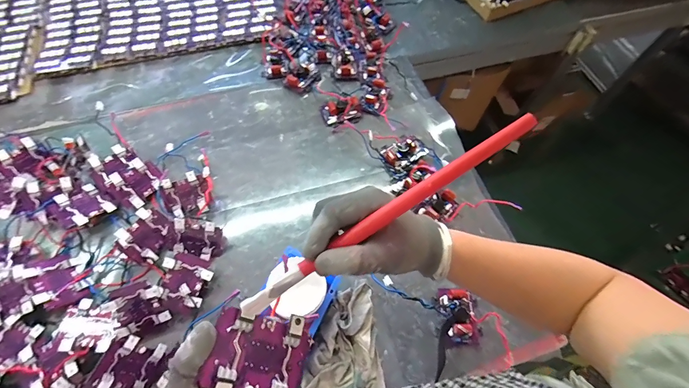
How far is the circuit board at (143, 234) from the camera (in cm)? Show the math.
Edge pixels: (121, 252), (172, 222)
Real size ≈ 11.5 cm
Apparent size = sqrt((172 - 121)^2 + (252 - 222)^2) = 59 px
Focal length ≈ 330 px
Distance from the camera = focal length * real size / apparent size = 330 * 11.5 / 59 = 64.3 cm
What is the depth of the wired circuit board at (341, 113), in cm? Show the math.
Edge pixels: (319, 111), (362, 111)
Real size ≈ 10.7 cm
Apparent size = 362 - 319 = 43 px
Distance from the camera = focal length * real size / apparent size = 330 * 10.7 / 43 = 82.1 cm
